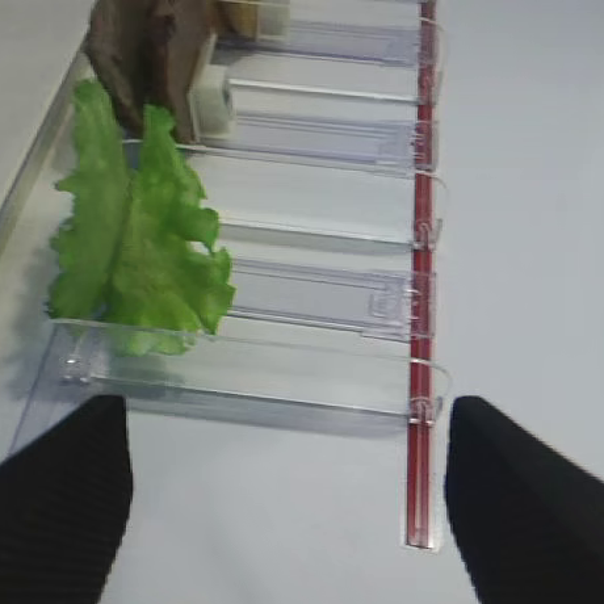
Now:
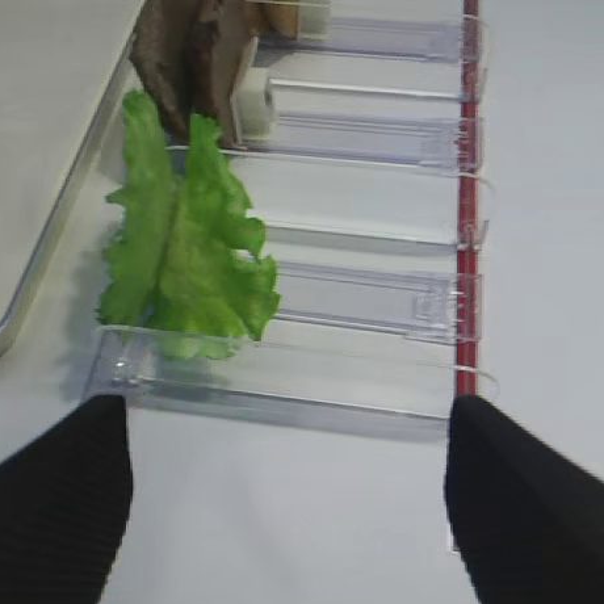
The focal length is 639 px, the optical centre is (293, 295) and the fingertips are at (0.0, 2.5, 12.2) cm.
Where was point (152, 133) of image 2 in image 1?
[105, 123]
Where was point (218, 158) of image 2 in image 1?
[172, 149]
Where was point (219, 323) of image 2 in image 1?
[174, 317]
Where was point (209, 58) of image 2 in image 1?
[165, 53]
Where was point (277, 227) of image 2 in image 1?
[236, 225]
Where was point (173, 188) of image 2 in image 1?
[127, 182]
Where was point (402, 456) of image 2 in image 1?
[359, 452]
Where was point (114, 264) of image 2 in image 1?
[63, 254]
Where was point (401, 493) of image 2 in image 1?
[358, 489]
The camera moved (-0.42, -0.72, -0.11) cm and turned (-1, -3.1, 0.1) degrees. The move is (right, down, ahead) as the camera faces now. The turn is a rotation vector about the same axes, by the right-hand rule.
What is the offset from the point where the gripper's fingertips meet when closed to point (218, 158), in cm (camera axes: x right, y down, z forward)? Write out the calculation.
Match in image 1: (172, 149)
Lens distortion: small
Without the rotation = (172, 149) rotated by (1, 3.1, -0.1) degrees = (207, 139)
Shift in y = 139 - 158 = -19 px
Pixels from centre = 139 - 295 = -156 px
Depth = (focal length * move down - pixels from centre * move ahead) / shift = (639 * (-0.72) - (-156) * (-0.11)) / (-19) = (-460.08 - 17.16) / (-19) = -477.24 / (-19) = 25.1 cm
Right of the camera = (x - centre x) * depth / focal length = (218 - 293) * 25.1 / 639 = -2.9 cm
Down from the camera = (y - centre y) * depth / focal length = (158 - 295) * 25.1 / 639 = -5.4 cm
Offset = (right, down, depth) - fingertips = (-2.9, -5.4, 25.1) - (0.0, 2.5, 12.2) = (-2.9, -7.9, 12.9) cm
Is that point where the fingertips would close? no
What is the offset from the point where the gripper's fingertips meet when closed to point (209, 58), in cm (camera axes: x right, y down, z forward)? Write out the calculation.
Match in image 1: (165, 53)
Lens distortion: small
Without the rotation = (165, 53) rotated by (1, 3.1, -0.1) degrees = (199, 43)
Shift in y = 43 - 58 = -15 px
Pixels from centre = 43 - 295 = -252 px
Depth = (focal length * move down - pixels from centre * move ahead) / shift = (639 * (-0.72) - (-252) * (-0.11)) / (-15) = (-460.08 - 27.72) / (-15) = -487.8 / (-15) = 32.5 cm
Right of the camera = (x - centre x) * depth / focal length = (209 - 293) * 32.5 / 639 = -4.3 cm
Down from the camera = (y - centre y) * depth / focal length = (58 - 295) * 32.5 / 639 = -12.1 cm
Offset = (right, down, depth) - fingertips = (-4.3, -12.1, 32.5) - (0.0, 2.5, 12.2) = (-4.3, -14.6, 20.3) cm
Is that point where the fingertips would close? no
